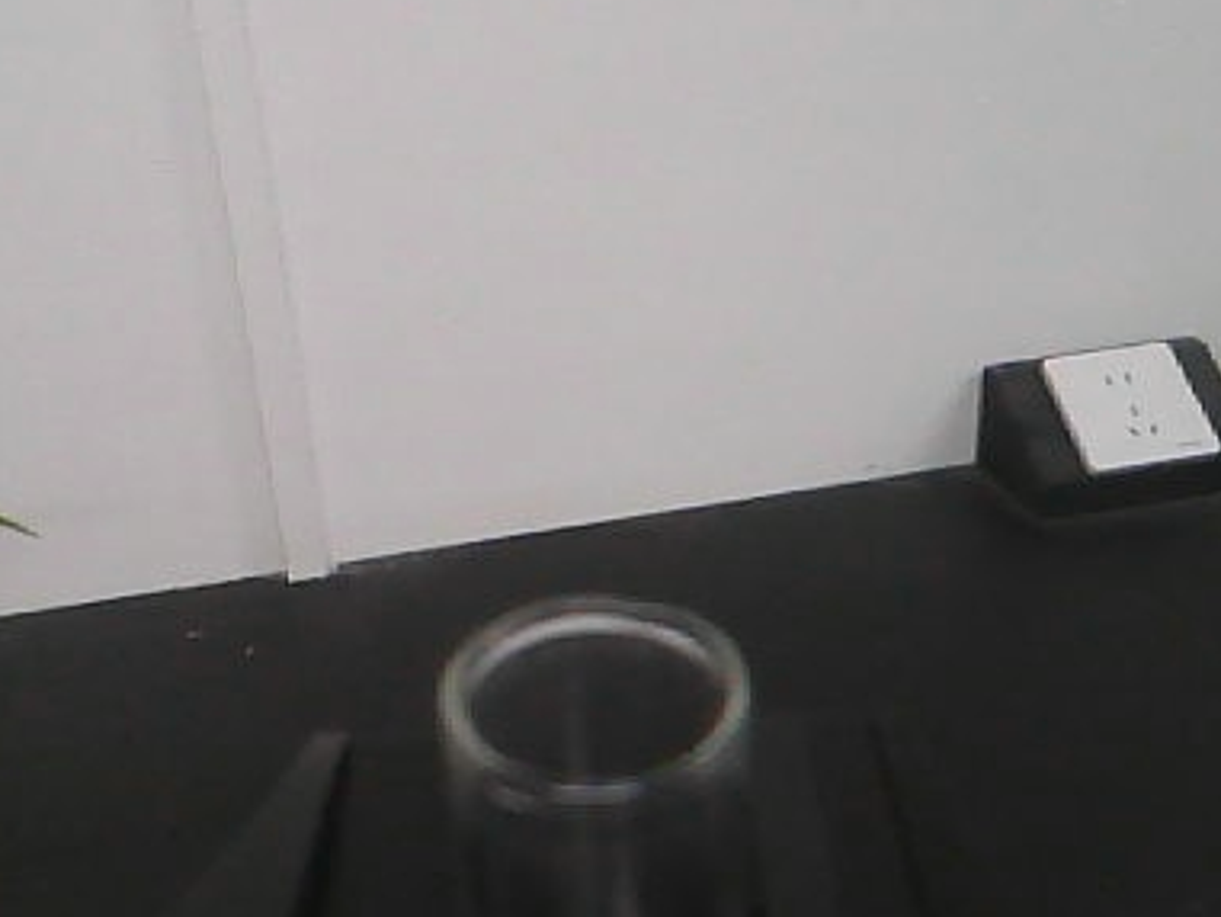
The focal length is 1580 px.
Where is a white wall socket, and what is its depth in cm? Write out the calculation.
Position in the image: (1132, 415)
Edges: (1066, 417), (1195, 397)
Apparent size = sqrt((1195 - 1066)^2 + (417 - 397)^2) = 131 px
True size: about 8.4 cm
Depth = focal length * true size / apparent size = 1580 * 8.4 / 131 = 101.3 cm
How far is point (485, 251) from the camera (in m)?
0.89
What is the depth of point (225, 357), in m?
0.88
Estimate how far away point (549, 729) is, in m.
0.10
